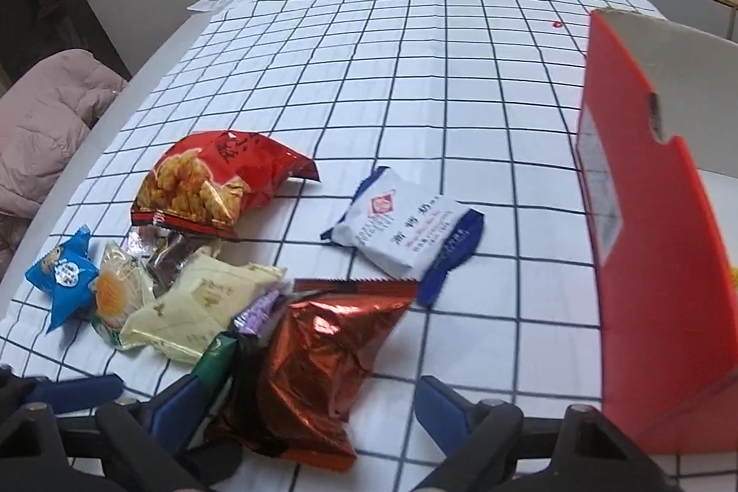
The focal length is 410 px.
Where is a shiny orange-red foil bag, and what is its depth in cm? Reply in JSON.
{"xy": [296, 391], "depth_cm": 15.1}
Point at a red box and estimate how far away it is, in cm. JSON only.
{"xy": [651, 257], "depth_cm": 11.7}
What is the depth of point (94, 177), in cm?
38.0
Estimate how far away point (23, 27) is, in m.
2.141
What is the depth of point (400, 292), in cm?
16.4
